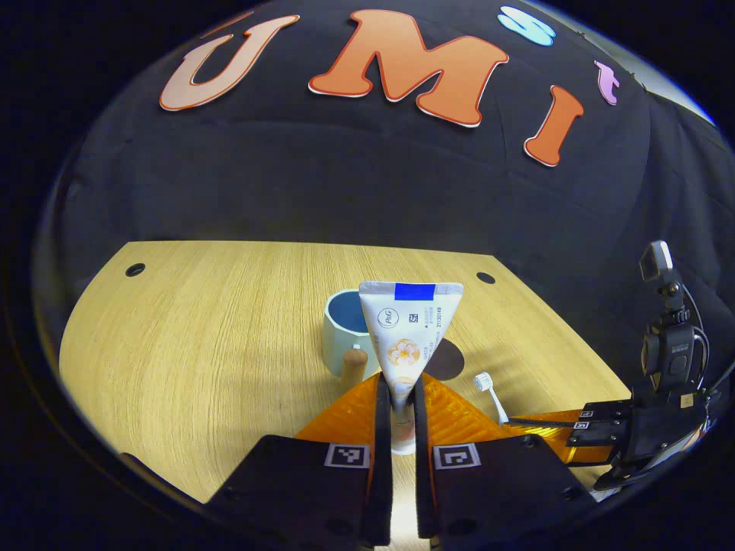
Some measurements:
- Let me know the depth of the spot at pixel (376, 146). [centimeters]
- about 45.4 centimeters
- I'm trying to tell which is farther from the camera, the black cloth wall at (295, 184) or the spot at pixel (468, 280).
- the spot at pixel (468, 280)
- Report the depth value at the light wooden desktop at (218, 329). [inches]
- about 12.5 inches
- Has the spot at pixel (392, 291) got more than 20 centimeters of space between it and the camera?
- no
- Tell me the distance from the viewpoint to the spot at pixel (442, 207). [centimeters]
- about 57.8 centimeters
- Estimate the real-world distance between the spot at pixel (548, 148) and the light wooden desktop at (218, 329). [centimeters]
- about 90.9 centimeters
